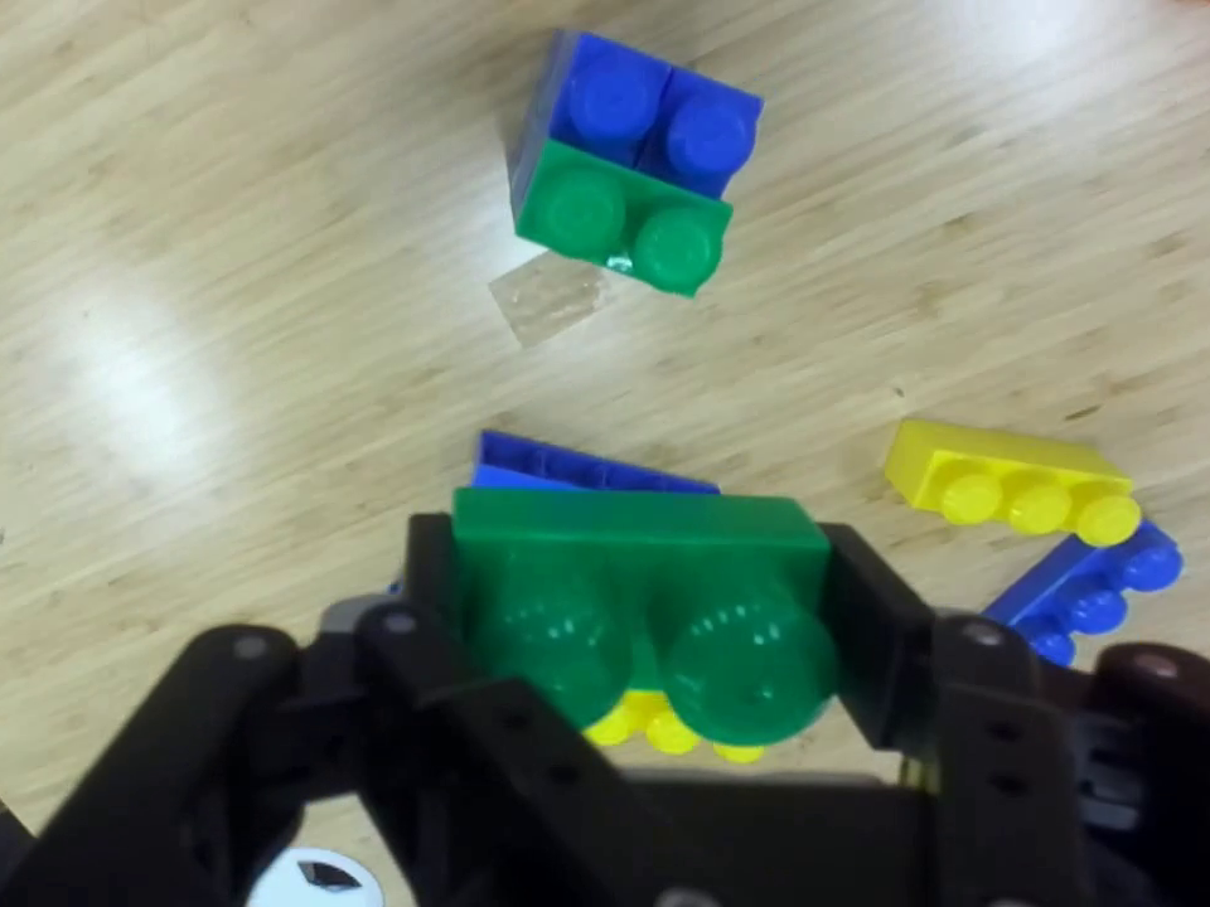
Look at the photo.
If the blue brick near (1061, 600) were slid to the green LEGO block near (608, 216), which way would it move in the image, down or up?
up
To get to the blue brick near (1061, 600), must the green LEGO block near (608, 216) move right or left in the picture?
right
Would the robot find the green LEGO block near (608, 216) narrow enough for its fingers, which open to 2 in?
yes
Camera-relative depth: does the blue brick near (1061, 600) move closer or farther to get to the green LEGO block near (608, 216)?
closer
